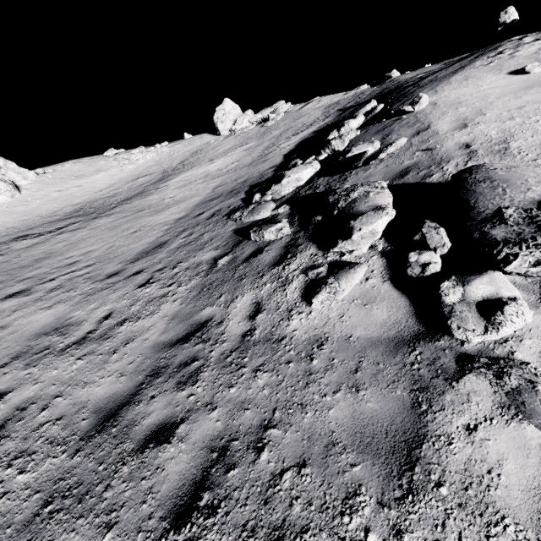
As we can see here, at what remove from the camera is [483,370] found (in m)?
2.97

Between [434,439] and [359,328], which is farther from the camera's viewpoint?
[359,328]

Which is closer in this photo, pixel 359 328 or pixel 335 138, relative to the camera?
pixel 359 328

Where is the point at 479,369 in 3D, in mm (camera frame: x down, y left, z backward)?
(1096, -2308, -2984)

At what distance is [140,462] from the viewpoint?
3.38 meters

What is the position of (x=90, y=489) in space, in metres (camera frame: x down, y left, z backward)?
(2.67, 2.19, -3.29)

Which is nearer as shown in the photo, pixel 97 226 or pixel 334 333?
pixel 334 333

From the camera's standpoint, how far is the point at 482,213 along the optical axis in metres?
3.93

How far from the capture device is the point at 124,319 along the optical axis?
644 cm

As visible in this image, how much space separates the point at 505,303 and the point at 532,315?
27 cm

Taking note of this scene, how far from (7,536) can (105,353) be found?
281cm

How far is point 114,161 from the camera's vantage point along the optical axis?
101ft

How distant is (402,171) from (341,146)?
386 centimetres

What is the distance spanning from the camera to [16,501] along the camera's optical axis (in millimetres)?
3461

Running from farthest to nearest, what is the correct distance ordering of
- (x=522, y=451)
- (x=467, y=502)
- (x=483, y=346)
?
(x=483, y=346) > (x=522, y=451) > (x=467, y=502)

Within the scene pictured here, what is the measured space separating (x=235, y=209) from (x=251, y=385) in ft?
25.7

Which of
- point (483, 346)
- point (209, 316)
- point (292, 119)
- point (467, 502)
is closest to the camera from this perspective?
point (467, 502)

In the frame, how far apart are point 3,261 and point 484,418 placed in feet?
62.6

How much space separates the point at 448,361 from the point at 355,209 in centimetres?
336

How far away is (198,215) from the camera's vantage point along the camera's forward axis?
37.4ft

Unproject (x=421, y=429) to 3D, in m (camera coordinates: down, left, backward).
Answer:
(1.60, -1.51, -2.71)

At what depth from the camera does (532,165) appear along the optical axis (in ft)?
13.2

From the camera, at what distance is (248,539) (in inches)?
95.3
